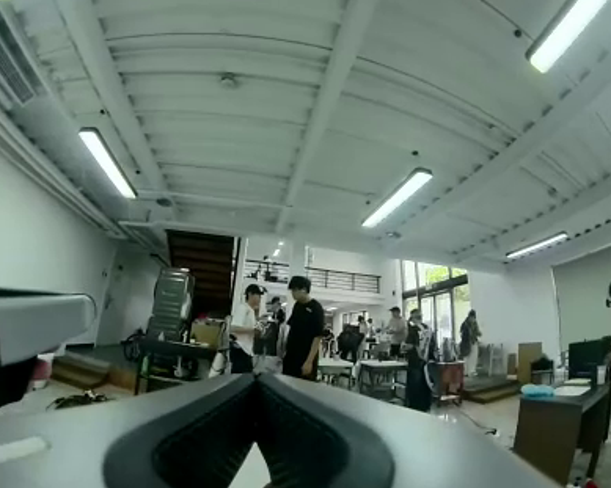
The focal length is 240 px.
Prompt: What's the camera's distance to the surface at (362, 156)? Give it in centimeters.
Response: About 232 cm

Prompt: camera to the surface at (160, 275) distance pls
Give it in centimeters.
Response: About 325 cm

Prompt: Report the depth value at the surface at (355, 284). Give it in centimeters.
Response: About 557 cm

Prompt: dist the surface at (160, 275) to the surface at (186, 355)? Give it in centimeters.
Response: About 144 cm

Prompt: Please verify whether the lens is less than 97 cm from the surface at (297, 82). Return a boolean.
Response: False

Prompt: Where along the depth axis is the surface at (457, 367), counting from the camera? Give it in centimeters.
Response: About 357 cm

